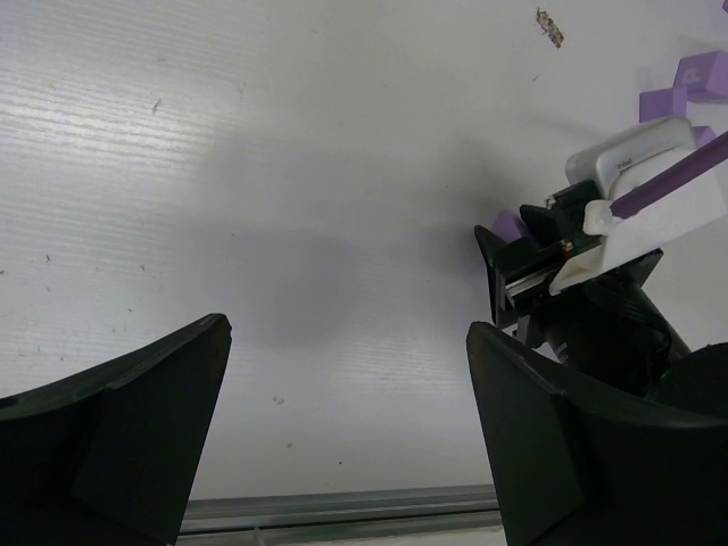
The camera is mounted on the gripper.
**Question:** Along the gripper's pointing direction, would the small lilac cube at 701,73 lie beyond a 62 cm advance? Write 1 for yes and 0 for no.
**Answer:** 0

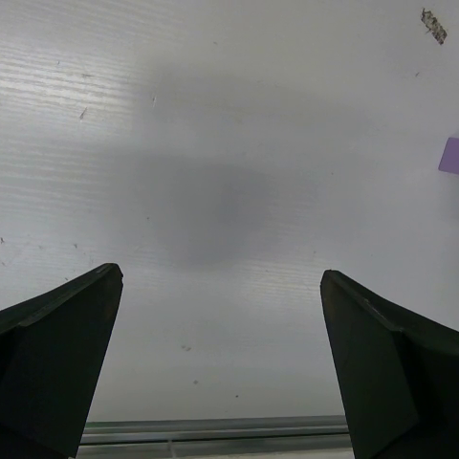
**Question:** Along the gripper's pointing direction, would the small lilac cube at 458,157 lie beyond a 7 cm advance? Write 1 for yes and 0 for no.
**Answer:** 1

